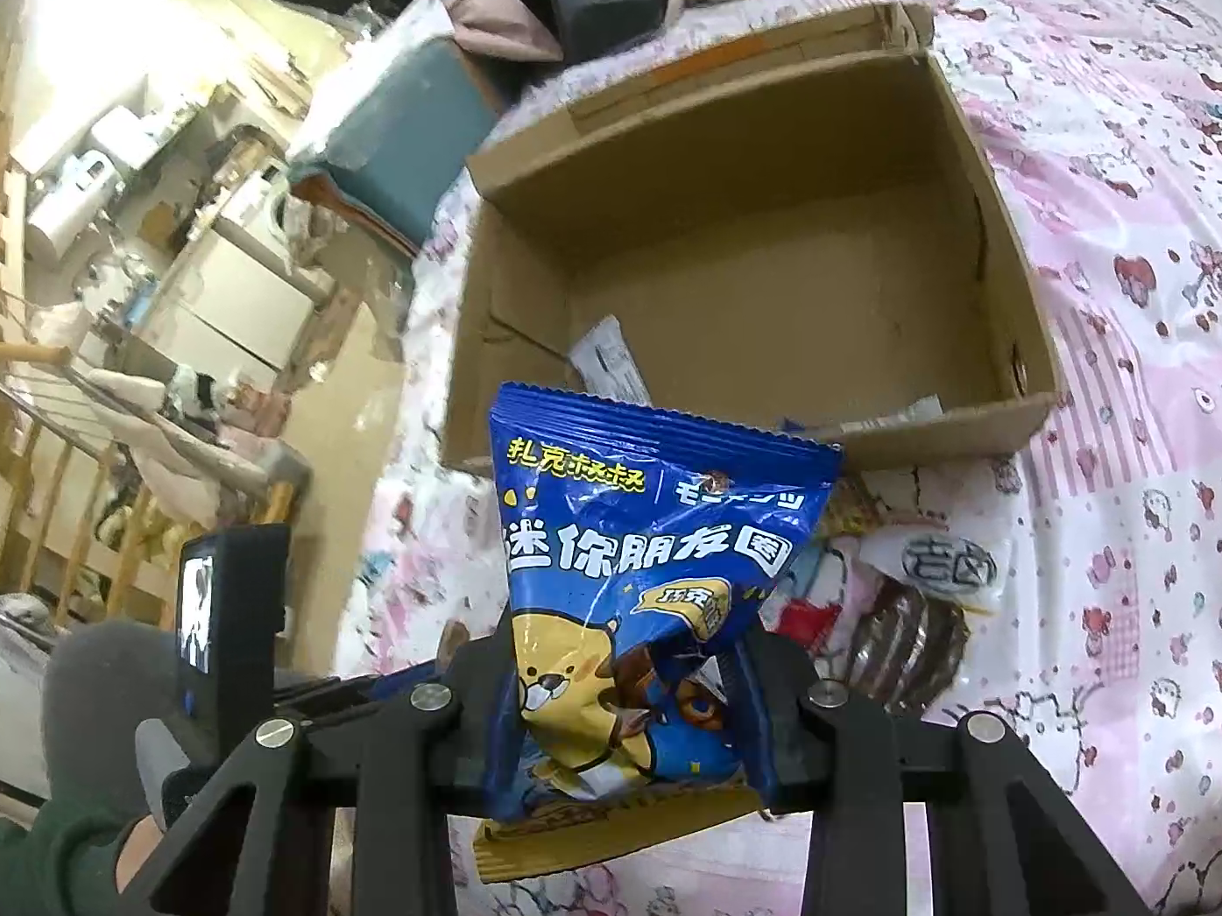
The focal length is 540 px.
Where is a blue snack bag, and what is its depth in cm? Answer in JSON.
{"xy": [641, 585], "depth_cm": 8.9}
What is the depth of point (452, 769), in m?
0.064
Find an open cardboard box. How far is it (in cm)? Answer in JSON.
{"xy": [1013, 312], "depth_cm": 17.2}
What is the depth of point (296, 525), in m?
1.561
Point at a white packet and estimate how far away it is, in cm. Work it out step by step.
Position in the image: (608, 357)
Edges: (582, 380), (633, 358)
Apparent size = √((633 - 582)² + (380 - 358)²) = 56 px
True size ≈ 3.7 cm
Distance = focal length · true size / apparent size = 540 · 3.7 / 56 = 35.7 cm
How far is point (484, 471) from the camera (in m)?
0.266
